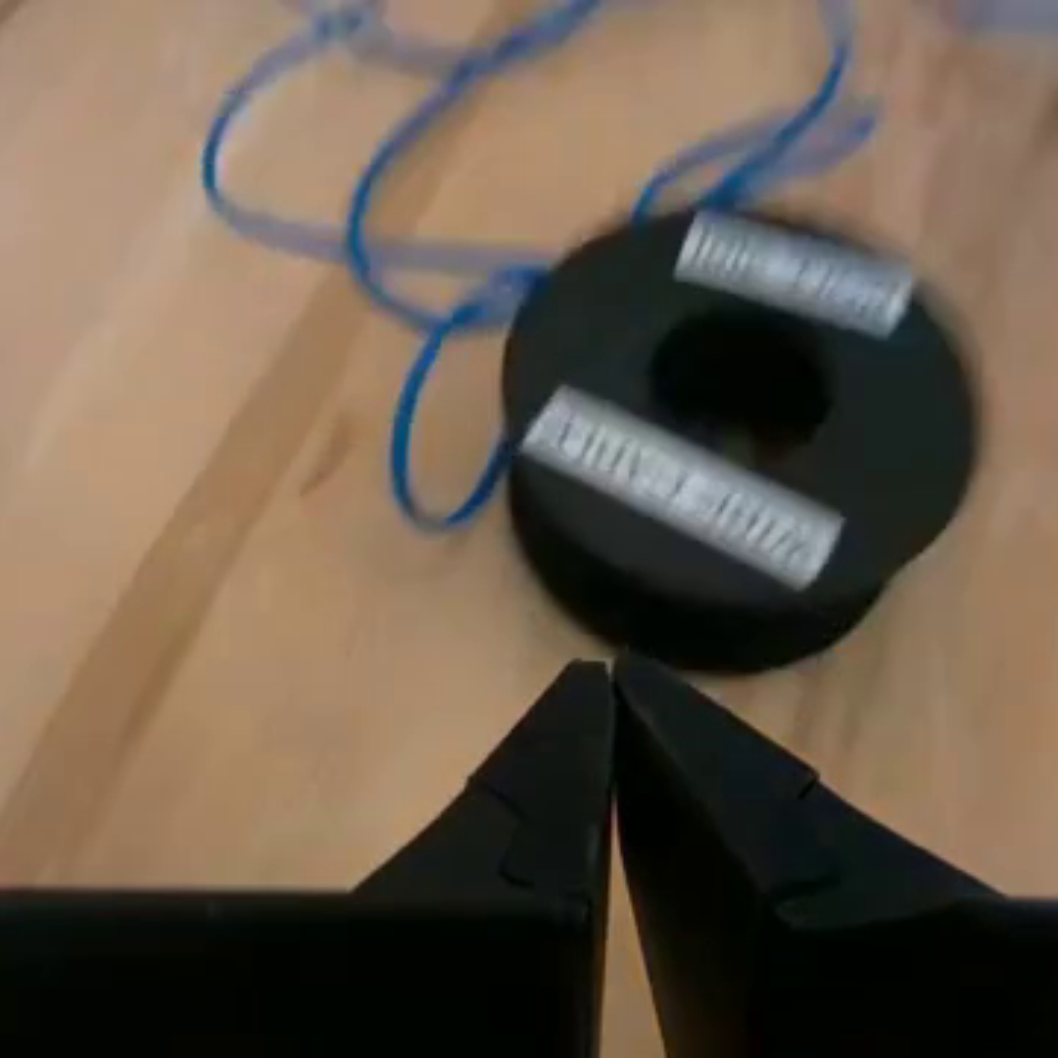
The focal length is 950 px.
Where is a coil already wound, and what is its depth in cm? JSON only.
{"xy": [739, 401], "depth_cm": 15.2}
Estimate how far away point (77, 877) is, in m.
0.142
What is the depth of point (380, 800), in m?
0.145
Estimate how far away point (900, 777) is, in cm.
14.5
